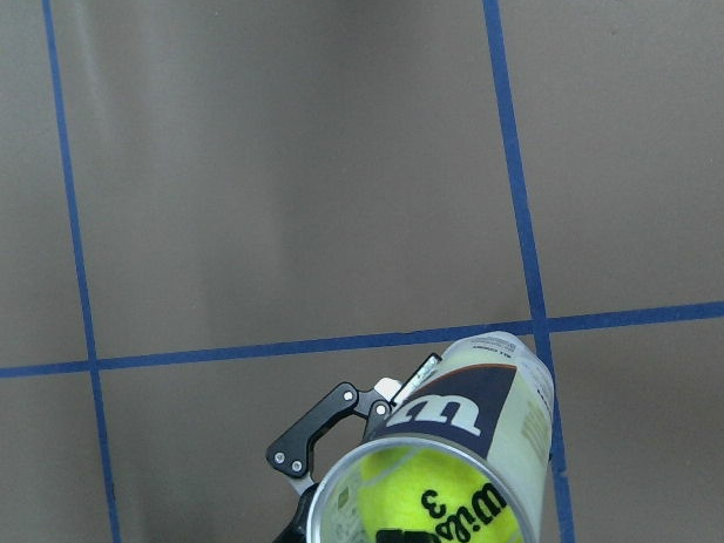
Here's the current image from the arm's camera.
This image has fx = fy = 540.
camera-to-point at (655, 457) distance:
36 centimeters.
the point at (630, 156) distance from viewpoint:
36 centimeters.
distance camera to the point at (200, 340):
47 centimeters.
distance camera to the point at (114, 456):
51 centimeters.
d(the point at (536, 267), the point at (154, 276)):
32 centimeters.
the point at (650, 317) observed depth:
36 centimeters.
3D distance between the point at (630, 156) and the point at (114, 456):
50 centimeters.
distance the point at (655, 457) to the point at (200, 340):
36 centimeters.
